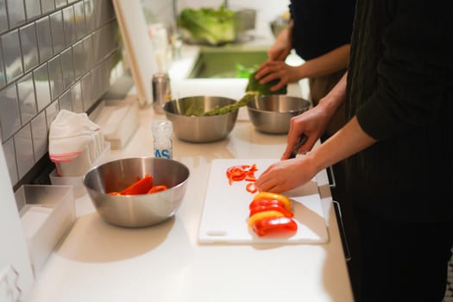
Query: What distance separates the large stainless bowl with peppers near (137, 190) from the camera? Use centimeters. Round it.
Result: 191 cm
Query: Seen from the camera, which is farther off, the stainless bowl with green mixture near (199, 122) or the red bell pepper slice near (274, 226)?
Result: the stainless bowl with green mixture
